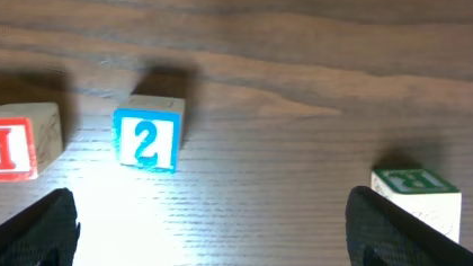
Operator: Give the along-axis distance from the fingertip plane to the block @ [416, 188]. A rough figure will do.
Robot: 6cm forward.
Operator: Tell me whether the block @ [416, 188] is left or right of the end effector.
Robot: Looks like right.
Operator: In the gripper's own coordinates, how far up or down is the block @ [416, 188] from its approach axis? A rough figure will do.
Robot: Move 5cm down.
